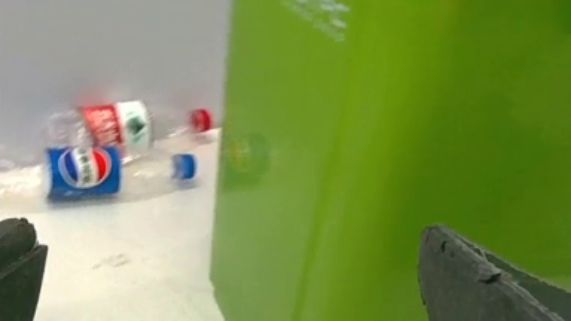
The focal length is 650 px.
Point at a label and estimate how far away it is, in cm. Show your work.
Position in the image: (82, 168)
Edge pixels: (51, 173), (120, 171)
Apparent span = √((120 - 51)² + (173 - 171)²) = 69 px
True span ≈ 7.2 cm
Distance = focal length · true span / apparent span = 650 · 7.2 / 69 = 67.8 cm
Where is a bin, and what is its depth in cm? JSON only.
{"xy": [449, 97], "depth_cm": 32.3}
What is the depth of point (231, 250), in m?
0.553
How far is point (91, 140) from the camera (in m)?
0.752
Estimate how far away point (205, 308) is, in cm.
59.4
